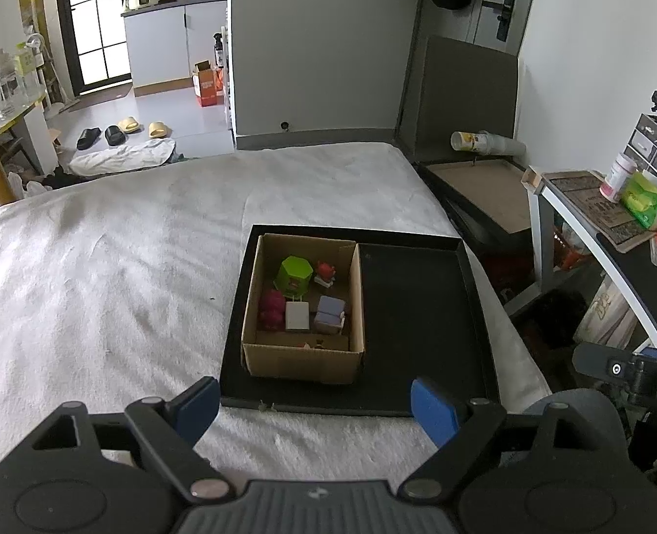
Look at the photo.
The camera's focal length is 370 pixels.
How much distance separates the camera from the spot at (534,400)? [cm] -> 48.3 cm.
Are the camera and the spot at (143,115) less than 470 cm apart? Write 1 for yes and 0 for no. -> 1
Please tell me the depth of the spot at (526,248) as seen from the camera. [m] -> 0.771 m.
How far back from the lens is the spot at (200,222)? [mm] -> 720 mm.
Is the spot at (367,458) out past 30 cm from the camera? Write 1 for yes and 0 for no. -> 1
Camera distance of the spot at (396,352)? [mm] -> 535 mm.
